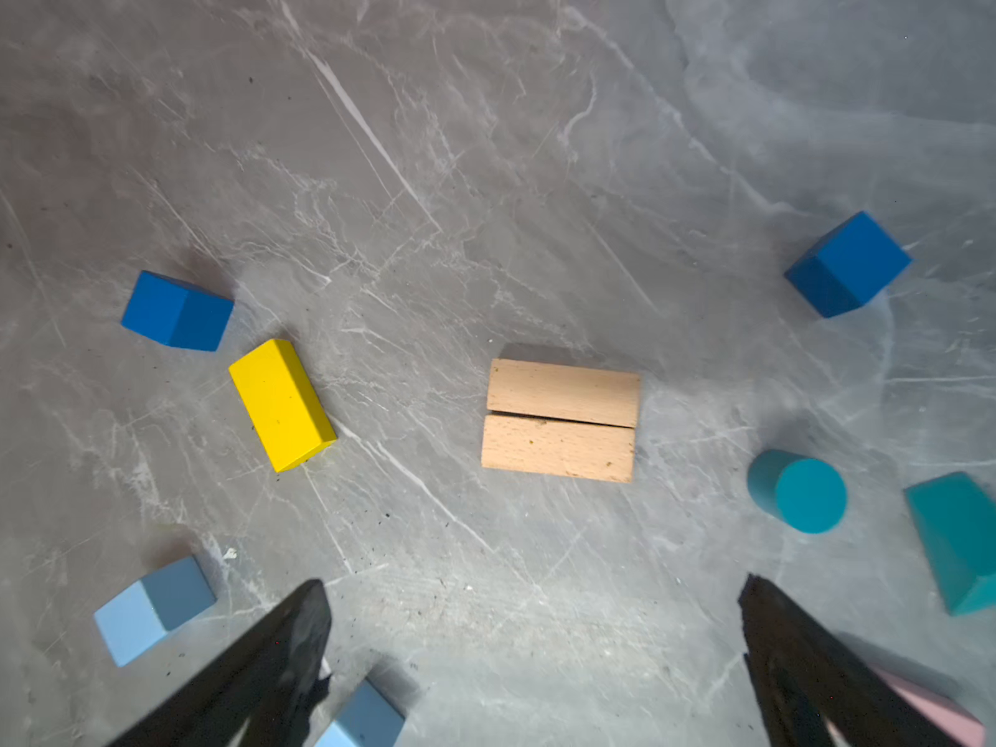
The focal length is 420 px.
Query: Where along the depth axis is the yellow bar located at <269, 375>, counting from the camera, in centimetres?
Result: 22.2 centimetres
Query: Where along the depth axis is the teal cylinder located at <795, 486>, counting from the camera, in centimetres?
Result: 18.0 centimetres
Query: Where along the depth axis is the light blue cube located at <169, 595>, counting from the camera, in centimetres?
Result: 21.3 centimetres
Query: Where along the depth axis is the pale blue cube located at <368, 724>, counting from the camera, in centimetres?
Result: 20.2 centimetres
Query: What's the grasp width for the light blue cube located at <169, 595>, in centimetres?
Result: 2.9 centimetres
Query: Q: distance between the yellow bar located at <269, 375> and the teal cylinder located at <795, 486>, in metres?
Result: 0.260 metres
